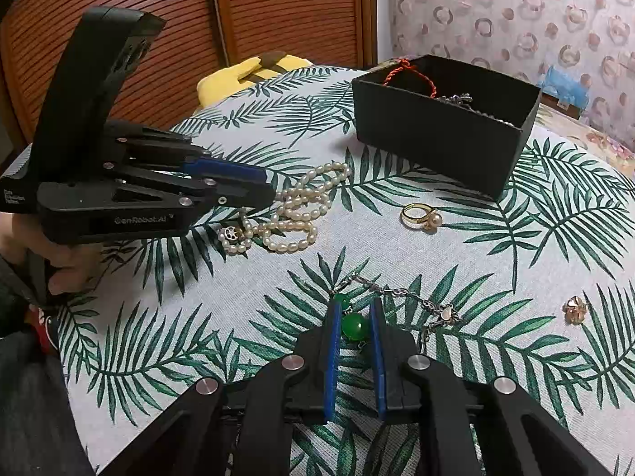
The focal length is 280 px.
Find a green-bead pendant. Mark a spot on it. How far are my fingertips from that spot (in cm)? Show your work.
Where the fingertips would meet: at (357, 317), depth ≈ 12.9 cm
Green-bead pendant: at (355, 326), depth ≈ 12.2 cm
Ahead = object depth - fingertip depth = 12.2 - 12.9 = -0.7 cm
Right of the fingertips ≈ -0.1 cm
Down from the fingertips ≈ 0.2 cm
Straight-line distance = √(ahead² + right² + down²) = √((-0.7)² + (-0.1)² + 0.2²) = 0.7 cm
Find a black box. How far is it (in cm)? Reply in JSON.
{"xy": [476, 148], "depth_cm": 16.0}
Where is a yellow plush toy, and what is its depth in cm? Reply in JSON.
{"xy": [227, 81], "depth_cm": 54.2}
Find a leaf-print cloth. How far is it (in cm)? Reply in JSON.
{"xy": [172, 312], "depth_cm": 13.4}
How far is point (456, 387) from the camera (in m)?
0.07
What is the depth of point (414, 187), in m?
0.19
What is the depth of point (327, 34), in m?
0.96
